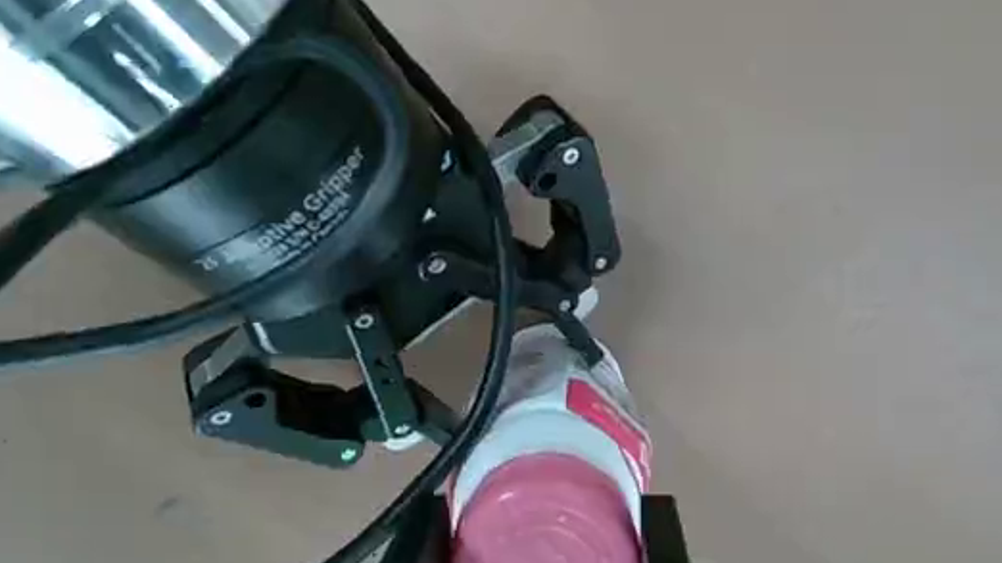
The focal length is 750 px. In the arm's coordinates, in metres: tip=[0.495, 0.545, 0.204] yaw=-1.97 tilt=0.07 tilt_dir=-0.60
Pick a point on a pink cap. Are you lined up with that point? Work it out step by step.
Pink cap: pixel (544, 554)
Going straight down, the gripper lands at: (549, 525)
Error right in the image ~ 0.000 m
Error up in the image ~ -0.002 m
Image right, in the arm's axes = (cos(yaw), sin(yaw)) = (cos(-1.97), sin(-1.97)) = (-0.389, -0.921)
Image up, in the arm's axes = (-sin(yaw), cos(yaw)) = (0.921, -0.389)
Move = error right * image right + error up * image up = 0.000 * (-0.389, -0.921) + (-0.002) * (0.921, -0.389) = (-0.002, 0.001) m
Goal = tip + move = (0.495, 0.545) + (-0.002, 0.001) = (0.493, 0.546) m
Distance to move = sqrt((-0.002)**2 + 0.001**2) = 0.002 m
Lined up (within 0.02 m)? 0.002 < 0.02, so yes
